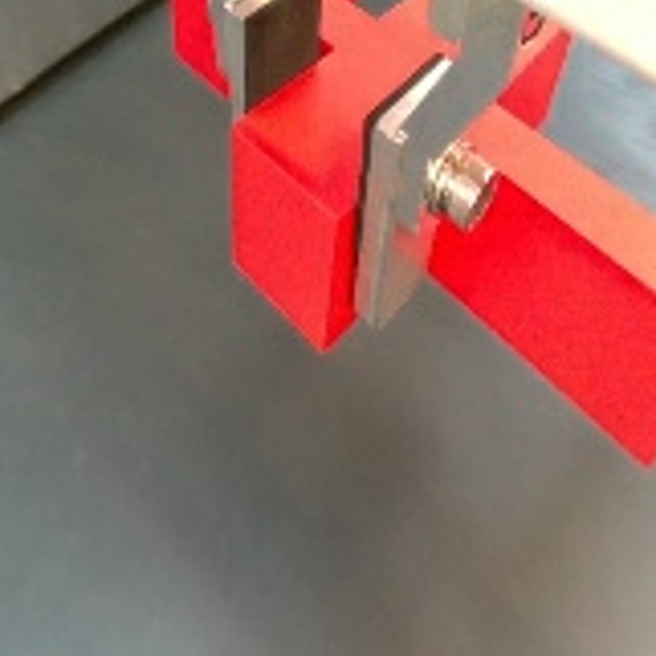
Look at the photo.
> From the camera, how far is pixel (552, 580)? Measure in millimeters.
Approx. 206mm
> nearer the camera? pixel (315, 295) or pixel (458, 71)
Pixel (458, 71)
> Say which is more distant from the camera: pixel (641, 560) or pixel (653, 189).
Pixel (653, 189)
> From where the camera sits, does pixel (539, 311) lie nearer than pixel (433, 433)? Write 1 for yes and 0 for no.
1
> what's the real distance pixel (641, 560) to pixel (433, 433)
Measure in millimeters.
Approx. 73mm
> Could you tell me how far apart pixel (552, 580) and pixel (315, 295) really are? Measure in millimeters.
Approx. 115mm
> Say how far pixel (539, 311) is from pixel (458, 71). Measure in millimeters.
Approx. 57mm
